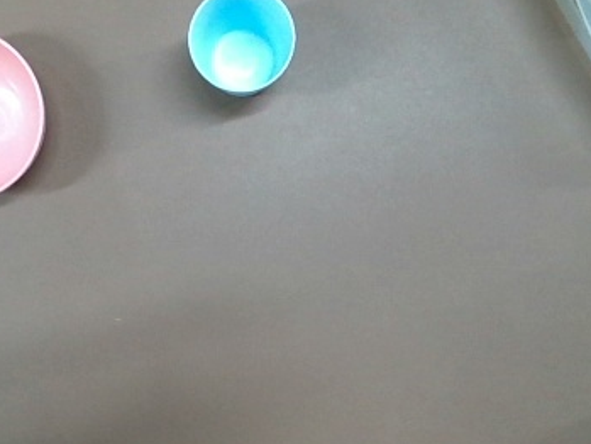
Edge to edge, the blue bowl at [243, 34] spans 8.2 cm.
The blue bowl at [243, 34] appears at a camera distance of 53.0 cm.
